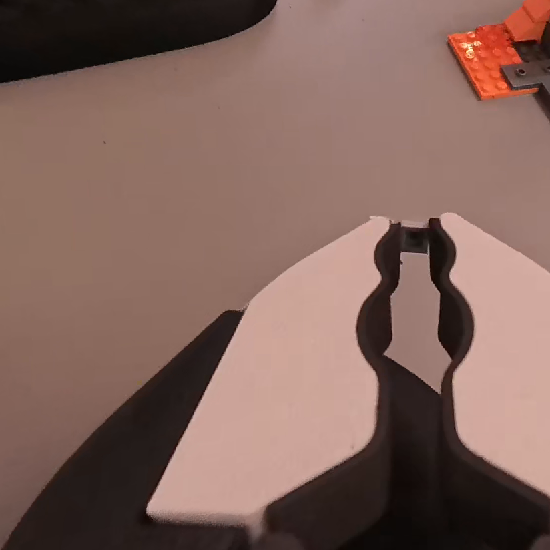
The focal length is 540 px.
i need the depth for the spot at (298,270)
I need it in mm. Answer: 108
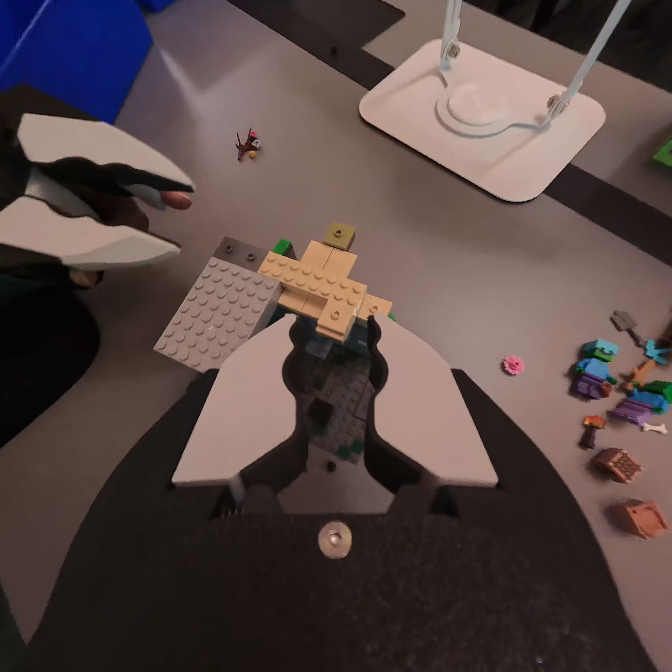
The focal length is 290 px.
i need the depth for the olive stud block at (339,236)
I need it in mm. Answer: 182
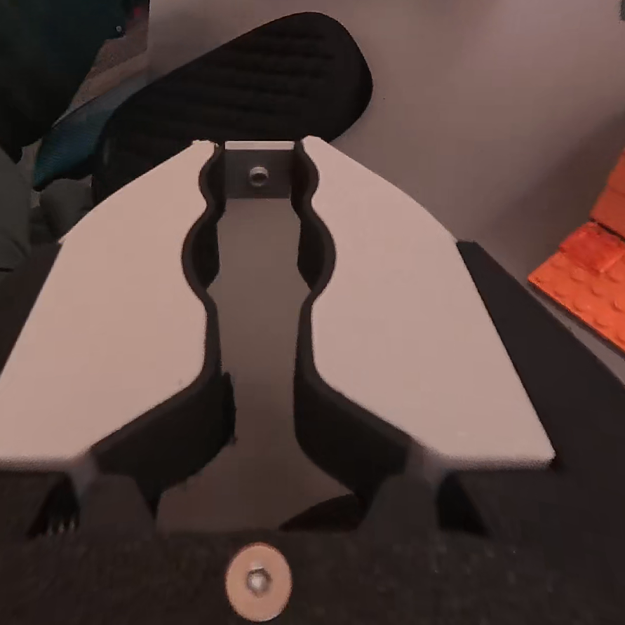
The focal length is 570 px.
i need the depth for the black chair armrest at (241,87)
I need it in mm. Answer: 319
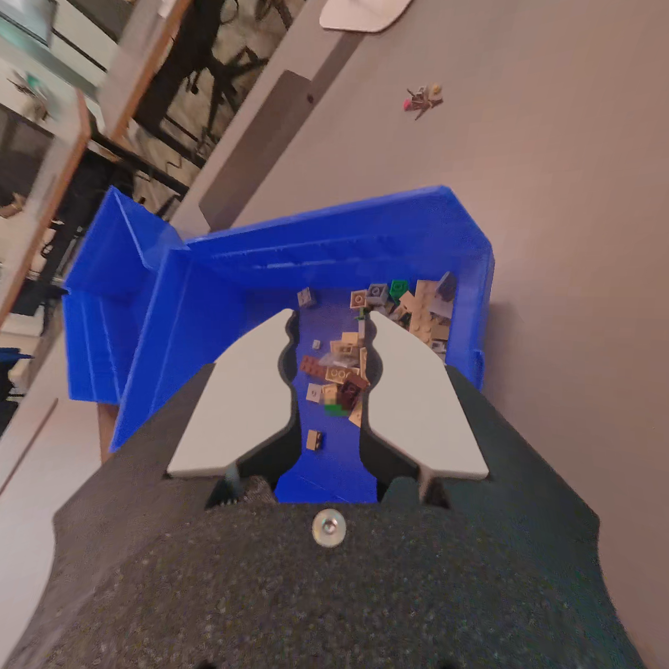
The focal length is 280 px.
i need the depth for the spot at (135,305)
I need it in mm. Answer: 562
